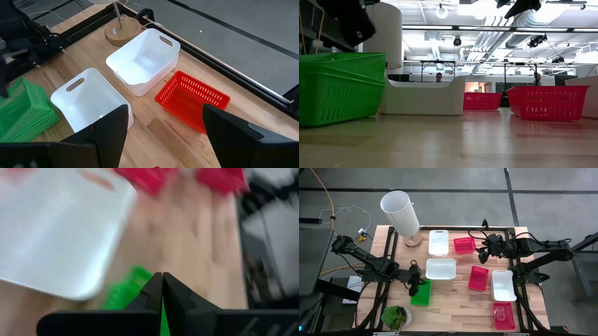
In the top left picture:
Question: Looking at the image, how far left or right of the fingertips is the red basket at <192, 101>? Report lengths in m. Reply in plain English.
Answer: I need to move sideways to line up with the red basket at <192, 101>, and the move is 0.102m right.

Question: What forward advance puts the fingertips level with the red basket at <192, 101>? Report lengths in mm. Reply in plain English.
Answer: Ignoring sideways offset, the red basket at <192, 101> is ahead of the fingertips along the gripper's pointing direction by 290mm.

